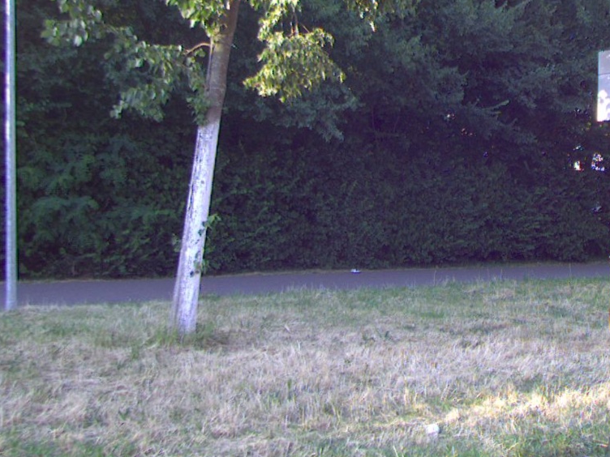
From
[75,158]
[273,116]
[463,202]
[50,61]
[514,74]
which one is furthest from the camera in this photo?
[463,202]

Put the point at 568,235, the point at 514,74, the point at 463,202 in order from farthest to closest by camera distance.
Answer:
the point at 568,235
the point at 463,202
the point at 514,74

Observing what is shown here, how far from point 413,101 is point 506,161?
359 centimetres

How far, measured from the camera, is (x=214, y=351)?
7.57 meters

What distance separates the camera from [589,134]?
22912 mm

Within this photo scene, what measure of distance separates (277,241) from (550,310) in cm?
838

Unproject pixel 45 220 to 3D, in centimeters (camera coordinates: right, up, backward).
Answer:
(-465, 13, -1546)

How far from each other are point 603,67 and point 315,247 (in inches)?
434

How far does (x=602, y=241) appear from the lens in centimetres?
2416

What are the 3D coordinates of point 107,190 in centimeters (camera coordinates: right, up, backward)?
(-378, 72, -1636)

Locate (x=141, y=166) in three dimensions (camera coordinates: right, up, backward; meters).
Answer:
(-3.14, 1.17, -16.36)

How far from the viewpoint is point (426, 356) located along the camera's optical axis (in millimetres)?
7402

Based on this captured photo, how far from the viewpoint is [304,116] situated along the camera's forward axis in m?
15.9

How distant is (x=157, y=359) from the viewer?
707cm

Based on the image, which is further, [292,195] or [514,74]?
[514,74]

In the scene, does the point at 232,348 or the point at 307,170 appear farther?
the point at 307,170

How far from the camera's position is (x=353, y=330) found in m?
9.09

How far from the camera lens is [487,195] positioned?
69.8 ft

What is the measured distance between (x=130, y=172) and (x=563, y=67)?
11153mm

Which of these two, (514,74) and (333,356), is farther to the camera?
(514,74)

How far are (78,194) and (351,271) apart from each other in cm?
586

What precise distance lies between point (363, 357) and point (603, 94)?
3.98 meters

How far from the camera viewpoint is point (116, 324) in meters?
8.54
